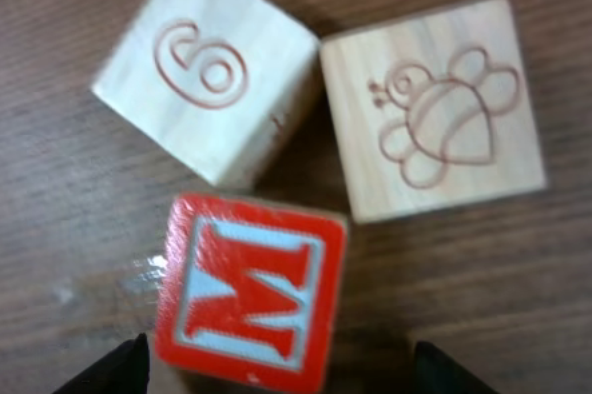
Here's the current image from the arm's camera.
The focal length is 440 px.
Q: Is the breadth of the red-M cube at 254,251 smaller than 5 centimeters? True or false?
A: true
